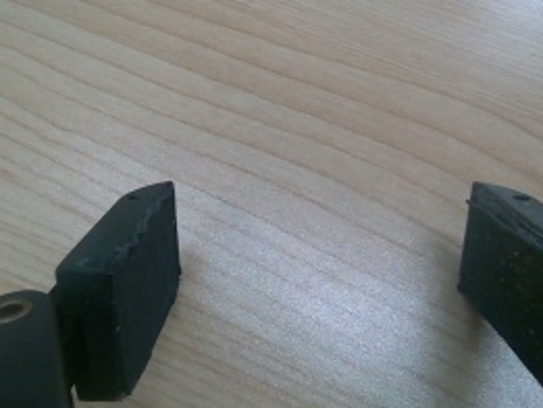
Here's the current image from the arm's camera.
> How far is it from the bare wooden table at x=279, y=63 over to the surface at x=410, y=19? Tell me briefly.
I'd say 4.8 cm.
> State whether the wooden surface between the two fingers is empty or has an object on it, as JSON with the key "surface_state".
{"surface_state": "empty"}
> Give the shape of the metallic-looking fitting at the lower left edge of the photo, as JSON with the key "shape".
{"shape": "round"}
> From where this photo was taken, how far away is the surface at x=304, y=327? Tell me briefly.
About 10.3 cm from the camera.
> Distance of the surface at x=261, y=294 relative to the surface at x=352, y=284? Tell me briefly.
Roughly 2.2 cm in a straight line.
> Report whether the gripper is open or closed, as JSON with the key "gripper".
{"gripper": "open"}
